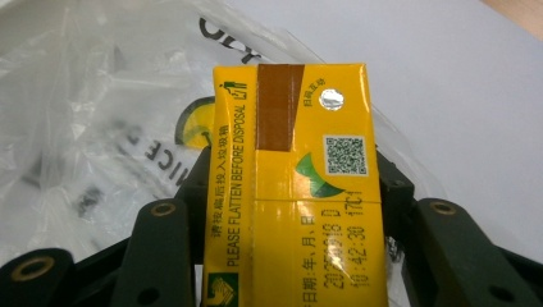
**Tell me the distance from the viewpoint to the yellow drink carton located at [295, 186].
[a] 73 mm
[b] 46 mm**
[a]

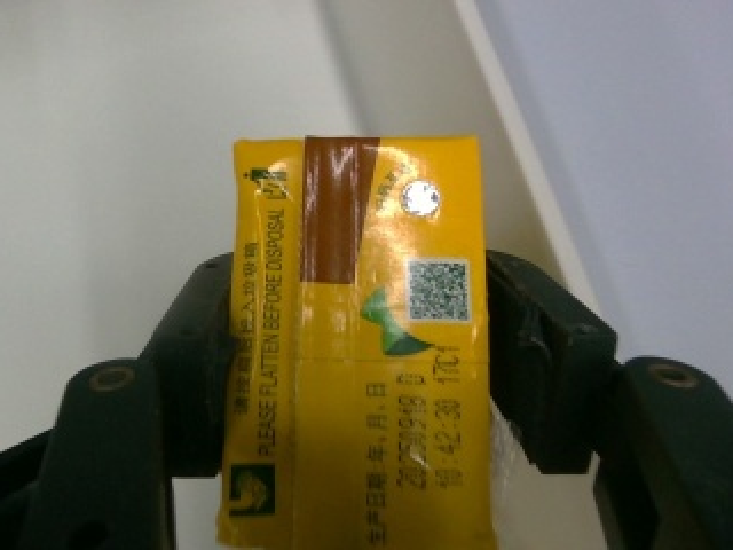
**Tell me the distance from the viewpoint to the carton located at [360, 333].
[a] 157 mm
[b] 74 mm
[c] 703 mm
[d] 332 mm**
[b]

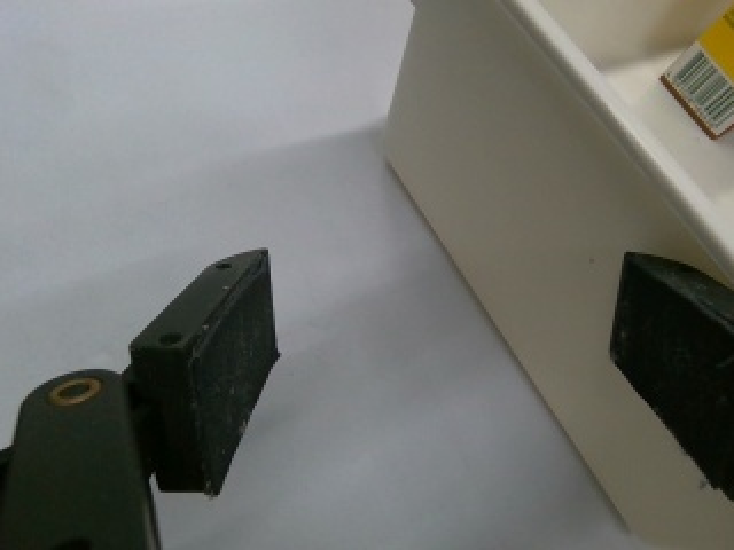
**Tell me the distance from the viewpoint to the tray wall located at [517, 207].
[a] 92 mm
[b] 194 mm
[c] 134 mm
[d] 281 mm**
[c]

